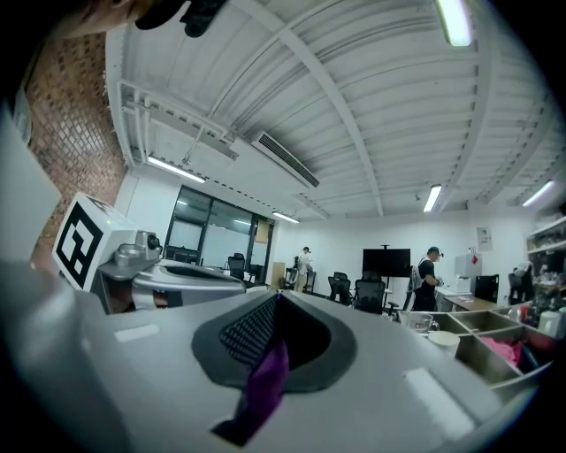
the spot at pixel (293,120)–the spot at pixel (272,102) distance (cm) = 42
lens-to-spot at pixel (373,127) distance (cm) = 160
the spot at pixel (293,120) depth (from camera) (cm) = 185
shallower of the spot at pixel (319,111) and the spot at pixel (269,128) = spot at pixel (319,111)
